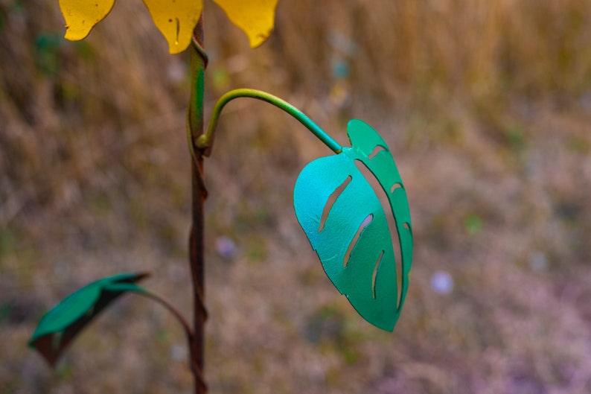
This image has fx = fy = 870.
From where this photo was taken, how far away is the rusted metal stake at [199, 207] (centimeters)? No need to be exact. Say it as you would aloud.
fifty-six centimetres

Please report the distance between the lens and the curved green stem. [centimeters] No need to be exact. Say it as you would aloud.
fifty centimetres

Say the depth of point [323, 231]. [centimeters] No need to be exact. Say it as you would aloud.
forty-eight centimetres

